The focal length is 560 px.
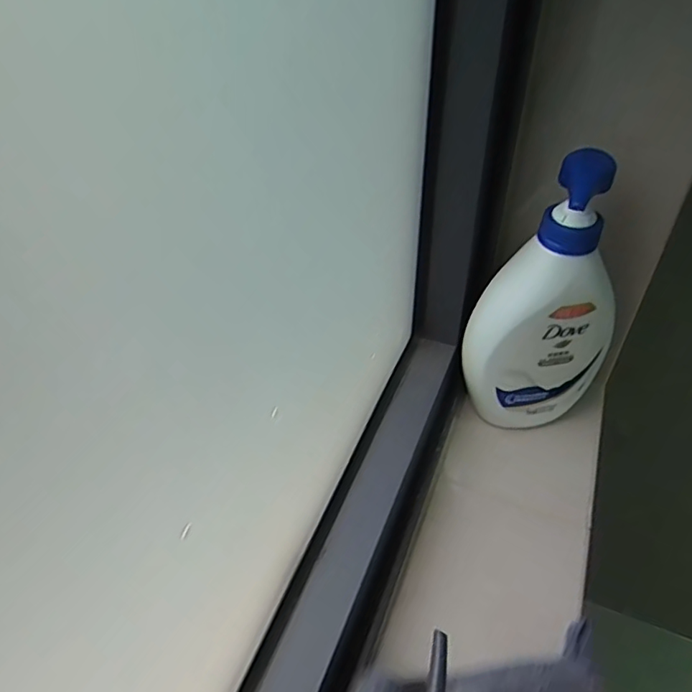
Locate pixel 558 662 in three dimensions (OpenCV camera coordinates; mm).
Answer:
(117, 174, 309)

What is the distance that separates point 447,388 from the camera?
437 millimetres

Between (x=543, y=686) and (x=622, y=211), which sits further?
(x=622, y=211)

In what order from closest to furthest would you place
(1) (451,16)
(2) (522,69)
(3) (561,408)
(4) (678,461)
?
(1) (451,16) → (2) (522,69) → (3) (561,408) → (4) (678,461)

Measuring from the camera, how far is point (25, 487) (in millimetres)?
547

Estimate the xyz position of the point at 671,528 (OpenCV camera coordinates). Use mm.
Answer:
(318, 178, 549)

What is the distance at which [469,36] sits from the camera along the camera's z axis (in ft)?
0.943

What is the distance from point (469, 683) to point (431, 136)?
0.302 metres

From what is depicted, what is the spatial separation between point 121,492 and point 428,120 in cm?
45.3

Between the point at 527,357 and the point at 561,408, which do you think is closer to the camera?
the point at 527,357

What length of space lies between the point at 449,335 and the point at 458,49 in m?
0.200

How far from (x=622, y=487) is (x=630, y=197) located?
1.051ft

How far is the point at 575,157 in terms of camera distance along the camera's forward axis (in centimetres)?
31.9

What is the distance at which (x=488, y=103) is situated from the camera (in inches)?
11.87

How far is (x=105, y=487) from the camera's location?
55.7 cm

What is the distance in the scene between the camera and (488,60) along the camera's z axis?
0.949 feet

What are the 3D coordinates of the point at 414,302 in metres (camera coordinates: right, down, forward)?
(0.050, -0.031, 0.407)

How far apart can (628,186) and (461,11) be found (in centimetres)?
14.5

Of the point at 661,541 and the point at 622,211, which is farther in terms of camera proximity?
the point at 661,541

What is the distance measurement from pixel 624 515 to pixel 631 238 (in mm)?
309

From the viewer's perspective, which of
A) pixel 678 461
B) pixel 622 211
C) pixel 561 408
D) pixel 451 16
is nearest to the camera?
pixel 451 16

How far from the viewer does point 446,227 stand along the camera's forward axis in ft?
1.197

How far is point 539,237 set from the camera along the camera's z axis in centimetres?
34.8
